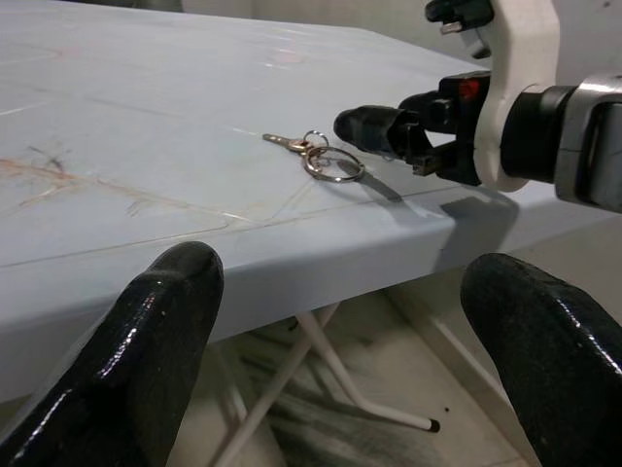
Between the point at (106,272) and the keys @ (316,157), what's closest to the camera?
the point at (106,272)

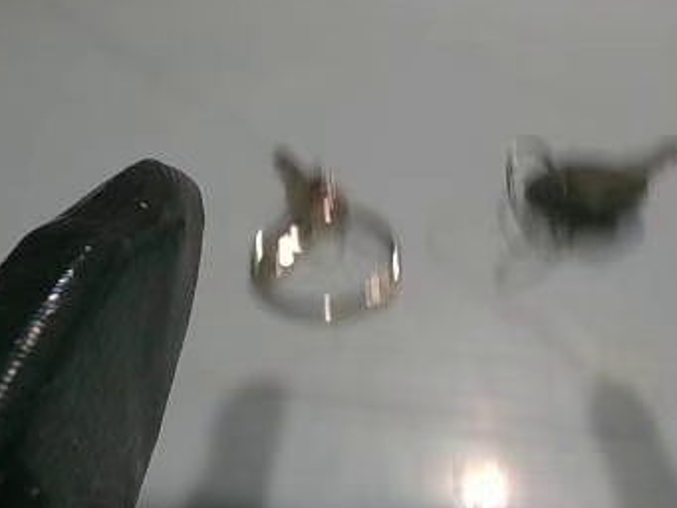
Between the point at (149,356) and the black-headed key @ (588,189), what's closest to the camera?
the point at (149,356)

